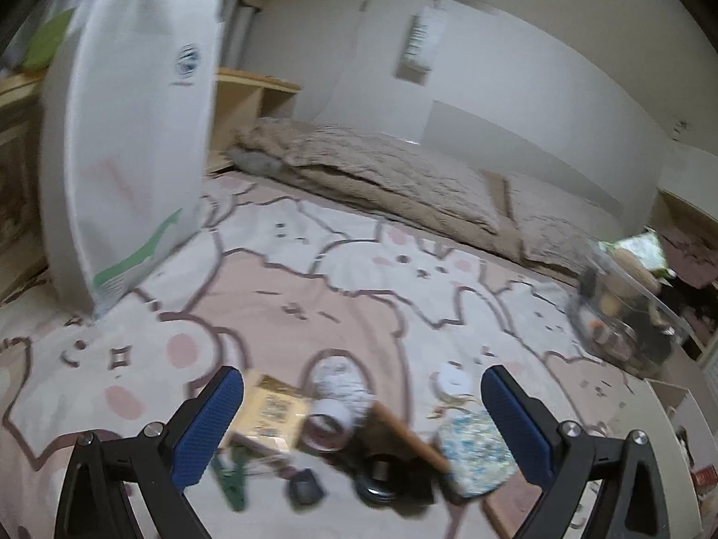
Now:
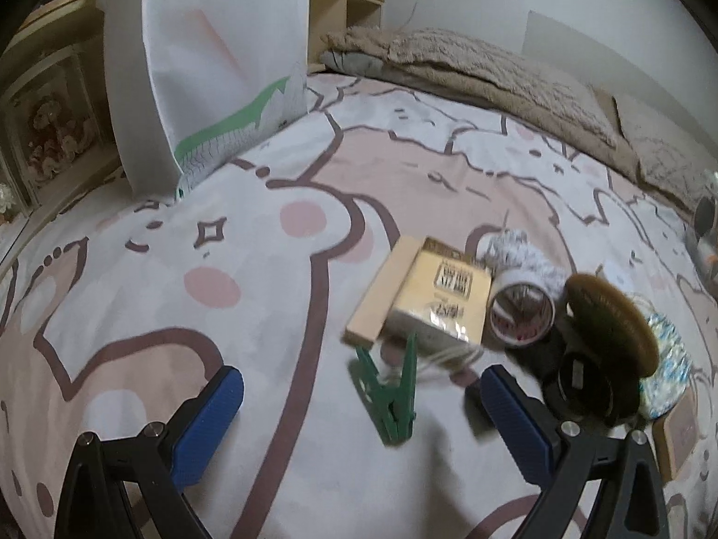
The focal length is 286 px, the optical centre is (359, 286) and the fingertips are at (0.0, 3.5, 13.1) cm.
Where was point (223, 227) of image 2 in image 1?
[129, 354]
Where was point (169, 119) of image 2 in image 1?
[86, 257]
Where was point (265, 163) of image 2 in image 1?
[158, 295]
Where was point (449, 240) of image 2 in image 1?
[281, 374]
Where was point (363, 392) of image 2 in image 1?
[217, 477]
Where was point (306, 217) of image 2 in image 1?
[184, 350]
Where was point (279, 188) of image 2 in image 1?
[167, 321]
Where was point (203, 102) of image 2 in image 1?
[111, 246]
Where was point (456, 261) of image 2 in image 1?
[281, 394]
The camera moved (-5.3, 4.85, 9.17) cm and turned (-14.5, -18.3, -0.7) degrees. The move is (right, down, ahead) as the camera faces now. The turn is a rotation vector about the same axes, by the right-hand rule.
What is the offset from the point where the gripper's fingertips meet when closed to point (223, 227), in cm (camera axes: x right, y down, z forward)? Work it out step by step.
Same point in image 1: (129, 354)
Lens distortion: too large to triangulate
Depth ≈ 20.2 cm
Right of the camera ≈ -10.6 cm
Down from the camera ≈ -4.6 cm
From the fingertips = (right, down, depth) - fingertips = (-10.6, -4.6, 20.2) - (0.0, 3.5, 13.1) = (-10.6, -8.1, 7.1) cm
Would closing now pinch that exact spot? no
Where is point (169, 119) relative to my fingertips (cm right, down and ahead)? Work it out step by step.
Same point in image 1: (86, 257)
Lens distortion: too large to triangulate
Depth ≈ 16.7 cm
Right of the camera ≈ -15.9 cm
Down from the camera ≈ -13.9 cm
From the fingertips = (right, down, depth) - fingertips = (-15.9, -13.9, 16.7) - (0.0, 3.5, 13.1) = (-15.9, -17.4, 3.6) cm
Would closing now pinch that exact spot? no
